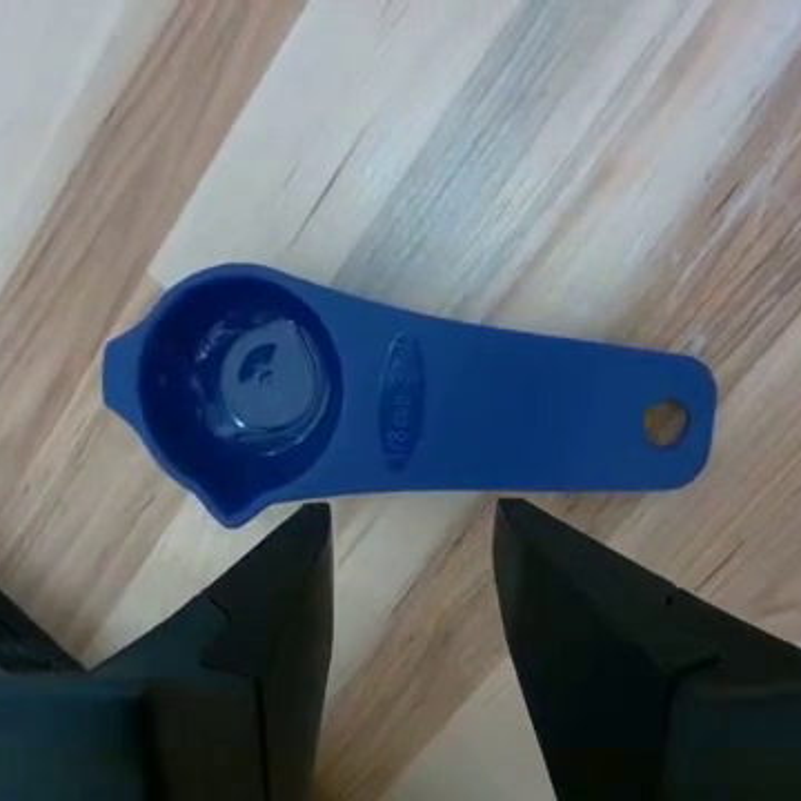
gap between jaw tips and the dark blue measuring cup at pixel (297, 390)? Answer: 7.2cm.
